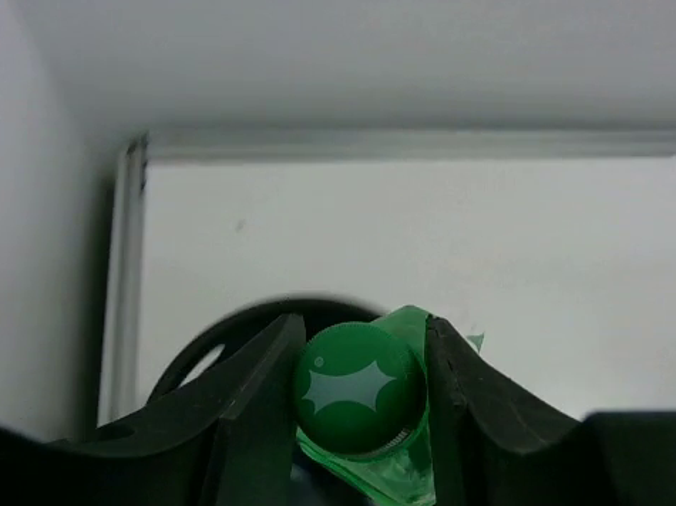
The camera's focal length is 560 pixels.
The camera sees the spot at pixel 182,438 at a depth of 7.1 cm.
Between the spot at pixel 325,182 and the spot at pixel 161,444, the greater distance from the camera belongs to the spot at pixel 325,182.
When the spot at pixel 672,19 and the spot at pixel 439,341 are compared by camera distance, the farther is the spot at pixel 672,19.
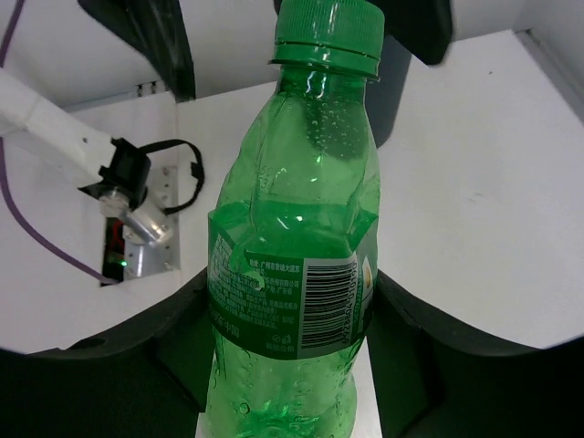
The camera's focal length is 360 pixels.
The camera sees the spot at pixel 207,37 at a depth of 71.1 cm.
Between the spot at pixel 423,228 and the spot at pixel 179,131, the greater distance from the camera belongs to the spot at pixel 179,131.
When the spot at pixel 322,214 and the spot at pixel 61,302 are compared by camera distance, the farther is the spot at pixel 61,302.
